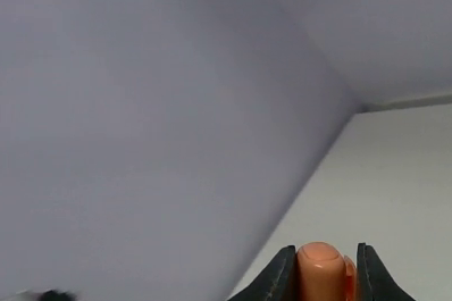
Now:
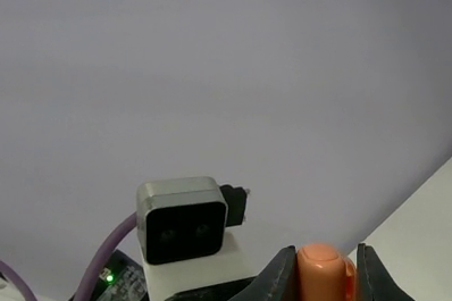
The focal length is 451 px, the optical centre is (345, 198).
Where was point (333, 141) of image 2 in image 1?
[191, 177]
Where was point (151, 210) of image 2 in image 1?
out of view
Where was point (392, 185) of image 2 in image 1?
[263, 209]
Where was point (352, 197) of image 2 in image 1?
[224, 229]
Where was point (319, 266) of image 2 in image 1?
moved
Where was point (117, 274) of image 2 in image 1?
moved
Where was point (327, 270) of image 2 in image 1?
moved
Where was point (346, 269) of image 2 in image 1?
on the gripper
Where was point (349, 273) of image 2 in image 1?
on the gripper
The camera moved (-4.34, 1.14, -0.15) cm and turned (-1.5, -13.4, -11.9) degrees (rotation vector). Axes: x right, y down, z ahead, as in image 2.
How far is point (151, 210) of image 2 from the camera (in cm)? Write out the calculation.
Same point in image 1: out of view, so can't triangulate
Estimated depth: about 22.3 cm
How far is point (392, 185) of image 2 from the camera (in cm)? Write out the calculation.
Same point in image 1: (263, 209)
Lens distortion: small
Corrected for the turn = (263, 209) rotated by (1.5, 13.4, 11.9) degrees = (369, 191)
Shift in x = 369 - 392 = -23 px
Pixels from centre = 369 - 345 = 24 px
Depth = (focal length * move right - pixels from centre * move ahead) / shift = (451 * (-4.34) - 24 * (-0.15)) / (-23) = (-1957.34 - (-3.6)) / (-23) = -1953.74 / (-23) = 84.9 cm
